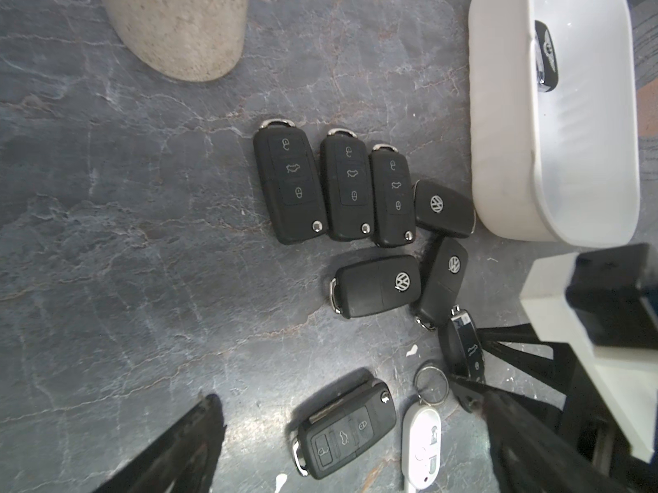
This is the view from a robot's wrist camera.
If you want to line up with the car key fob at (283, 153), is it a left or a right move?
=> left
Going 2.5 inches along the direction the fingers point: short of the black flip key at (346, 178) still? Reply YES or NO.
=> YES
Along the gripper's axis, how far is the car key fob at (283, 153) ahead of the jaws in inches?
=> 4 inches
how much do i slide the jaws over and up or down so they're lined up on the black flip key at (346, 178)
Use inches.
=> left by 0 inches, then up by 2 inches
